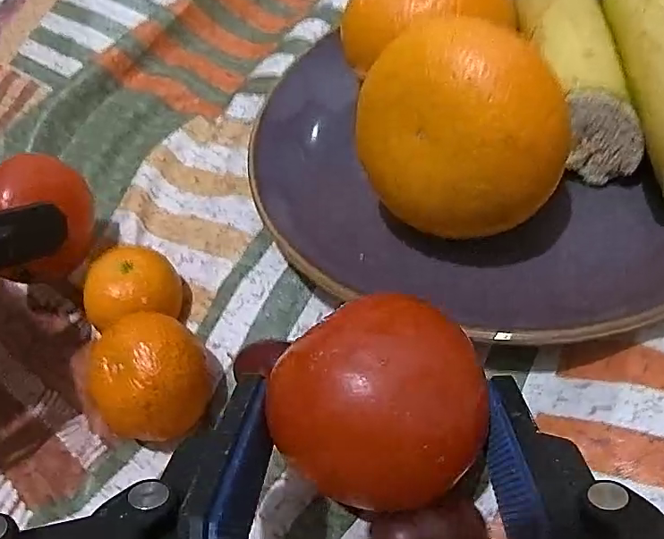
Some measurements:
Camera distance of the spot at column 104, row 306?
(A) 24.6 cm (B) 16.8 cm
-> (B) 16.8 cm
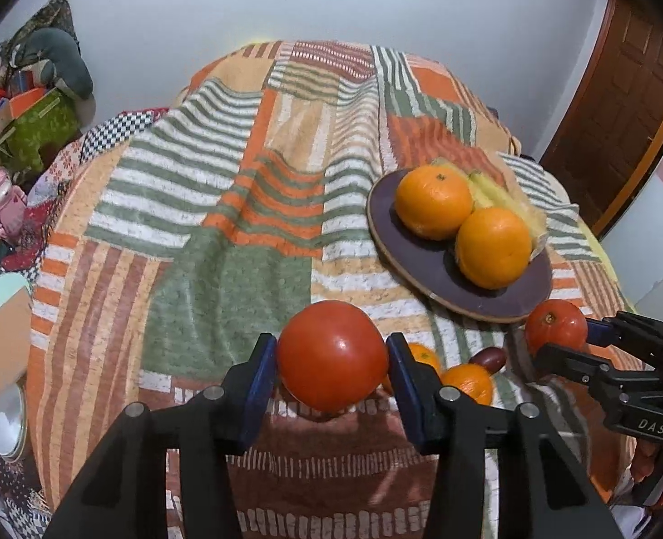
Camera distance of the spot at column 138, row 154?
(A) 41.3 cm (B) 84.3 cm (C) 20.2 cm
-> (C) 20.2 cm
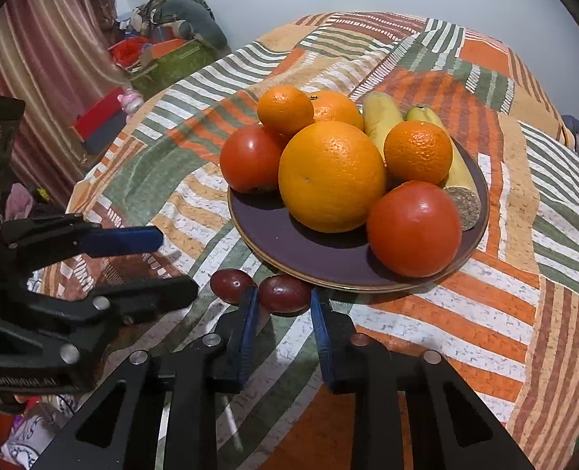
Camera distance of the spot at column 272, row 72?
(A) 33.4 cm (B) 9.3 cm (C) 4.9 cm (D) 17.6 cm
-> (A) 33.4 cm
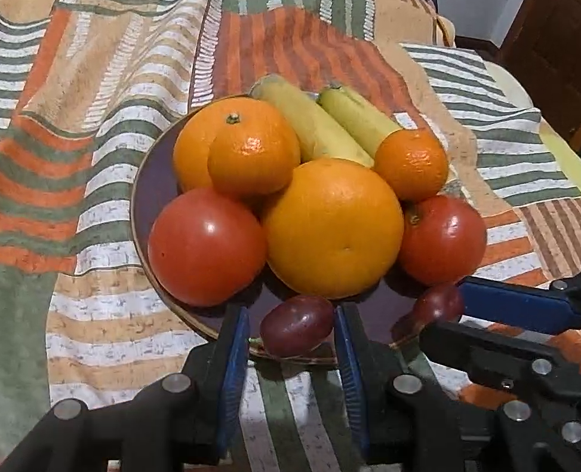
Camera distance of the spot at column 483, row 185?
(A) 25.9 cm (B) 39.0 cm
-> (A) 25.9 cm
